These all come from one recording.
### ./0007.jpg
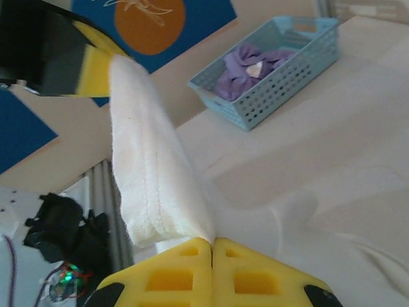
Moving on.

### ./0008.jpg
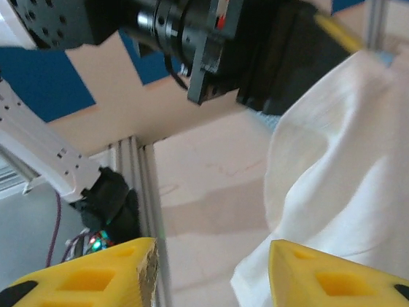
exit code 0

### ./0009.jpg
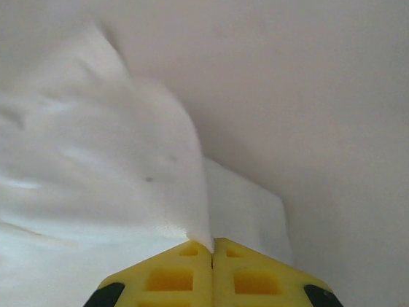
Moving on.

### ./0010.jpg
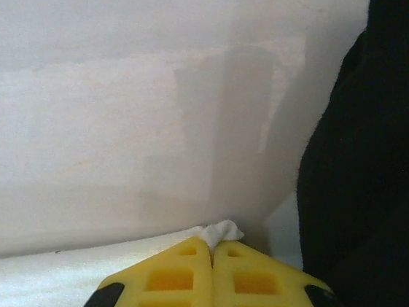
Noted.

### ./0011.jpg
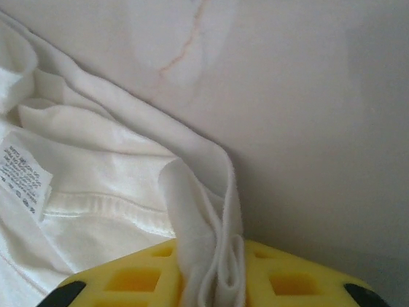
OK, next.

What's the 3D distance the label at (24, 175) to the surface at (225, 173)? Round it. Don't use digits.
eight centimetres
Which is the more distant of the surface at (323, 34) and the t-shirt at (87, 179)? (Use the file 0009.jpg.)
the t-shirt at (87, 179)
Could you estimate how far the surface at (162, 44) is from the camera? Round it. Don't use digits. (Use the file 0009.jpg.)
twenty-eight centimetres
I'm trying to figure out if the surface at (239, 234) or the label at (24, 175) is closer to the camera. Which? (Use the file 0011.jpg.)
the surface at (239, 234)
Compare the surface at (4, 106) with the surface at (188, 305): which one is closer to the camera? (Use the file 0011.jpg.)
the surface at (188, 305)
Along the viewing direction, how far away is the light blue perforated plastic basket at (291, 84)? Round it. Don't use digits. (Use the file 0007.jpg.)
fifty-seven centimetres
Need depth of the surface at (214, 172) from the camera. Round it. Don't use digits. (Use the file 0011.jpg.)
nine centimetres
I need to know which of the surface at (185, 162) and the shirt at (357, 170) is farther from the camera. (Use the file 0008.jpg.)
the surface at (185, 162)
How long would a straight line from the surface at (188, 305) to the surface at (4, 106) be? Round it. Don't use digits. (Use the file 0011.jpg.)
eleven centimetres
